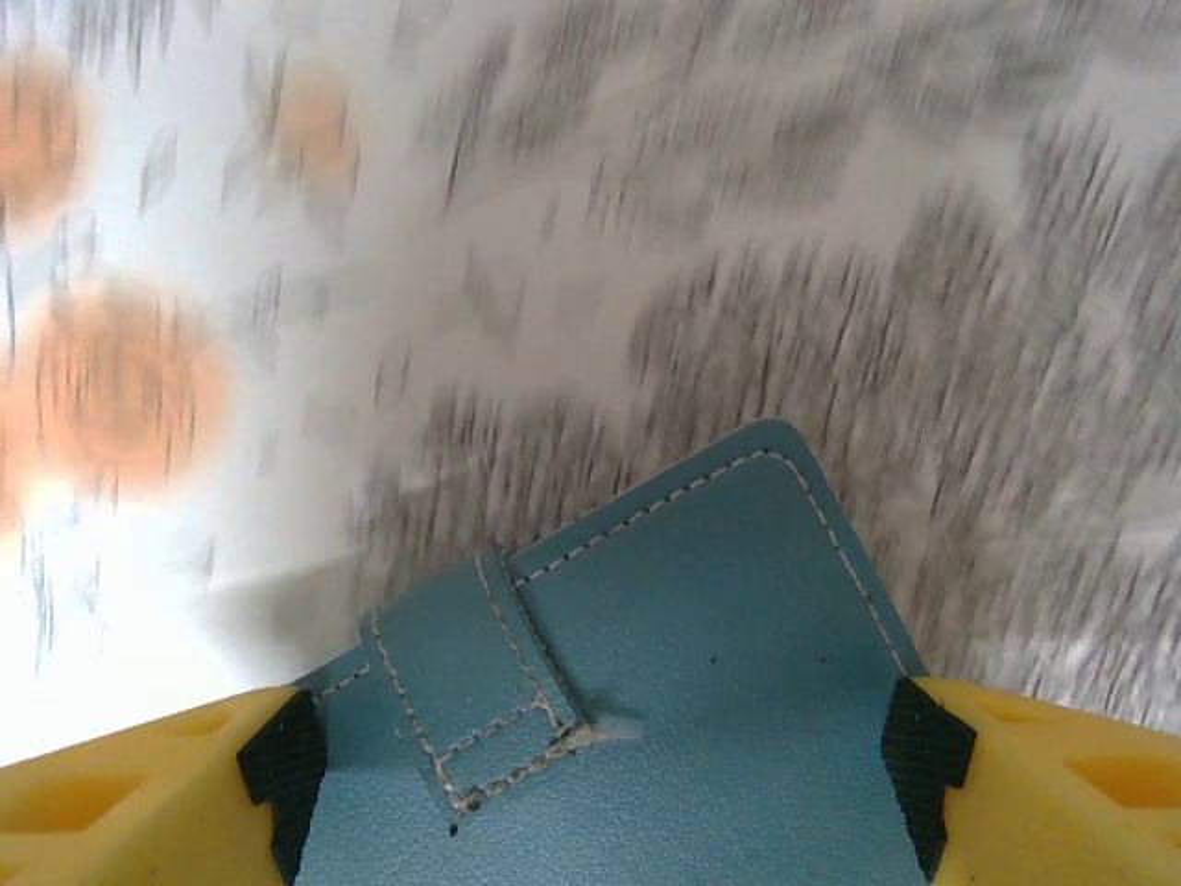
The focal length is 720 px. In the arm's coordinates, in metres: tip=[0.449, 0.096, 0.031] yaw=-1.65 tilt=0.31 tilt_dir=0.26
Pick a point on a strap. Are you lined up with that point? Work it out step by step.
Strap: at (480, 683)
Going straight down, the gripper lands at: (607, 701)
Offset right in the image: about -0.017 m
Offset up in the image: about 0.003 m
Image right, in the arm's axes = (cos(yaw), sin(yaw)) = (cos(-1.65), sin(-1.65)) = (-0.079, -0.997)
Image up, in the arm's axes = (-sin(yaw), cos(yaw)) = (0.997, -0.079)
Move = offset right * image right + offset up * image up = -0.017 * (-0.079, -0.997) + 0.003 * (0.997, -0.079) = (0.004, 0.017) m
Target = tip + move = (0.449, 0.096) + (0.004, 0.017) = (0.453, 0.113) m
Length of the move = sqrt(0.004^2 + 0.017^2) = 0.017 m
Lined up (within 0.02 m)? 0.017 < 0.02, so yes
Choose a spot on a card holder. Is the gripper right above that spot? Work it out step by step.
Card holder: at (702, 628)
Going straight down, the gripper lands at: (607, 701)
Offset right in the image: about 0.013 m
Offset up in the image: about 0.010 m
Image right, in the arm's axes = (cos(yaw), sin(yaw)) = (cos(-1.65), sin(-1.65)) = (-0.079, -0.997)
Image up, in the arm's axes = (-sin(yaw), cos(yaw)) = (0.997, -0.079)
Move = offset right * image right + offset up * image up = 0.013 * (-0.079, -0.997) + 0.010 * (0.997, -0.079) = (0.009, -0.014) m
Target = tip + move = (0.449, 0.096) + (0.009, -0.014) = (0.458, 0.082) m
Length of the move = sqrt(0.009^2 + (-0.014)^2) = 0.017 m
Lined up (within 0.02 m)? 0.017 < 0.02, so yes
